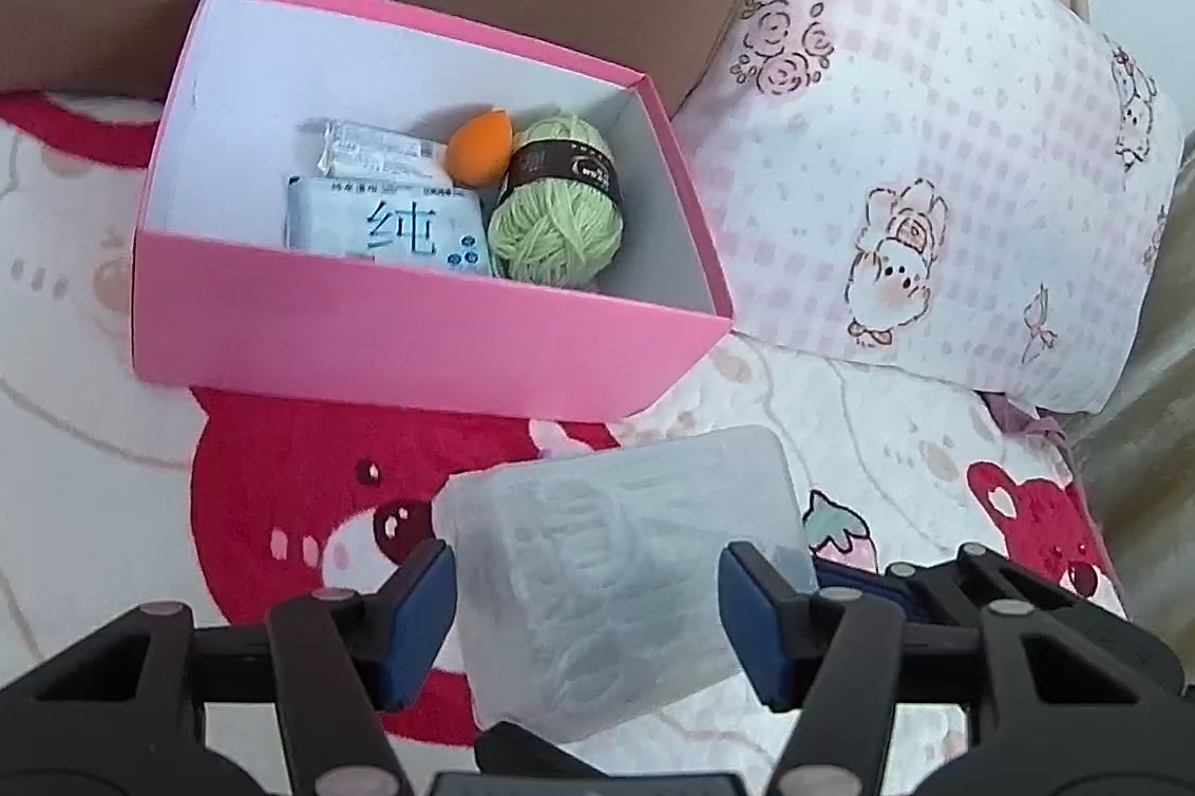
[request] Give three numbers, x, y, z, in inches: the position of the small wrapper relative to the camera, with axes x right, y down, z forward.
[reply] [-5.1, -5.4, 18.1]
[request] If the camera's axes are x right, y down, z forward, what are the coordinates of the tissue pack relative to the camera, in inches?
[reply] [-4.3, -3.2, 17.2]
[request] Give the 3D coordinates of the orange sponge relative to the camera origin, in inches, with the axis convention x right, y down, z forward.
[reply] [-2.4, -5.5, 18.5]
